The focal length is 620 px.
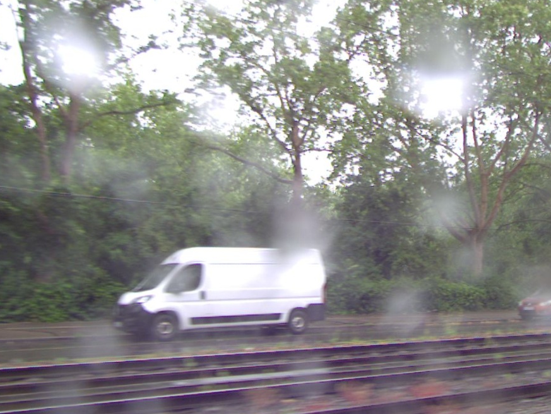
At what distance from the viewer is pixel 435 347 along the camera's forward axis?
34.8 feet

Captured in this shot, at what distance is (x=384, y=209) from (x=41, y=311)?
16886mm

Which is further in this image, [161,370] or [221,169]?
[221,169]

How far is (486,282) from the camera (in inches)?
1199

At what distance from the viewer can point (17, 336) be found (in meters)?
16.3

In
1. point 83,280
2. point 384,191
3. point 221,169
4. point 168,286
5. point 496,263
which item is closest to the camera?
point 168,286

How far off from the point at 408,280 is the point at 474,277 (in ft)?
17.0

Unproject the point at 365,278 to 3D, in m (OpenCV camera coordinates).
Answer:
(3.96, 3.02, 26.98)

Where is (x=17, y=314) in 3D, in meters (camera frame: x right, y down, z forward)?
(-8.13, 3.29, 20.11)

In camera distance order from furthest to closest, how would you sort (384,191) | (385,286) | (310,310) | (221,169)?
(221,169) → (384,191) → (385,286) → (310,310)

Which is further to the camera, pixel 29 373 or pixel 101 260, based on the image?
pixel 101 260

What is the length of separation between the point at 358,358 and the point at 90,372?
397 cm

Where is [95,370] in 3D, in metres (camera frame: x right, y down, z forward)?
(-2.63, 2.30, 9.14)

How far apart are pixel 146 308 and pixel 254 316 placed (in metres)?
3.13

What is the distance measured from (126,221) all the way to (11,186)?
5.09 metres

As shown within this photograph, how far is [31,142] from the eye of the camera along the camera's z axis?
67.2ft

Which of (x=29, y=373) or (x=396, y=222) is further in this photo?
(x=396, y=222)

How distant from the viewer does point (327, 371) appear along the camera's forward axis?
27.3ft

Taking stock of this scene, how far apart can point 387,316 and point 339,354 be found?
44.2 ft

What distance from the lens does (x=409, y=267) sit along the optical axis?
104ft

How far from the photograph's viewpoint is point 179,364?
9.80 metres

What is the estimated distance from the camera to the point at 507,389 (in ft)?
23.3

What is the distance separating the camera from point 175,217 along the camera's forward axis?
22.3m
